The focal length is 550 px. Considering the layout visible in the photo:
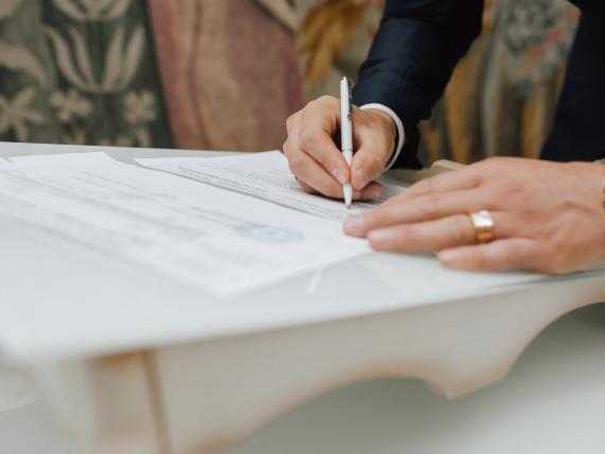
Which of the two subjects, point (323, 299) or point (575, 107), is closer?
point (323, 299)

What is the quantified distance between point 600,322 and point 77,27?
1.05 metres

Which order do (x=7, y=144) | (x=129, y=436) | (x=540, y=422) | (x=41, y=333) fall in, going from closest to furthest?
1. (x=41, y=333)
2. (x=129, y=436)
3. (x=540, y=422)
4. (x=7, y=144)

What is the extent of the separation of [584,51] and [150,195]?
0.79m

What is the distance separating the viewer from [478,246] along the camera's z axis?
372 millimetres

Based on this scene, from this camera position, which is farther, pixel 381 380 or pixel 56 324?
pixel 381 380

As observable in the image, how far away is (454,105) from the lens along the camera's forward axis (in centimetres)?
144

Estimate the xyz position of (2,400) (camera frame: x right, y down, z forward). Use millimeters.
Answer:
(-232, 134, 441)

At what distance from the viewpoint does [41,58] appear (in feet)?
3.60

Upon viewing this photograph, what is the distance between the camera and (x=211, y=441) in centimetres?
30

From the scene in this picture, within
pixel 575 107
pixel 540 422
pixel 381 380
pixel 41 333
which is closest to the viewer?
pixel 41 333

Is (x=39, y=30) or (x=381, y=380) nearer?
(x=381, y=380)

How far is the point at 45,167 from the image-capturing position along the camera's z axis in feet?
1.99

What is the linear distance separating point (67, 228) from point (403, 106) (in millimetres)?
600

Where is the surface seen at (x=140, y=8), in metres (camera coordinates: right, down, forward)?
(-0.32, -0.43, 1.12)

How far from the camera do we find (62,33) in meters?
1.10

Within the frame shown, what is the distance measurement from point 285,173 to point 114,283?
44 centimetres

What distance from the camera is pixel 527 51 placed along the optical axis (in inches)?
55.2

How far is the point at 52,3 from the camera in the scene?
1.08 metres

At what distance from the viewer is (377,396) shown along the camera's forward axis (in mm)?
439

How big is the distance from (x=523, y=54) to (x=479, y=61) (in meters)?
0.11

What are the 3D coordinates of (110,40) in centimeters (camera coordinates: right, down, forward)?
(-38, -37, 112)

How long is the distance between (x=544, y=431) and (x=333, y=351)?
0.18 metres
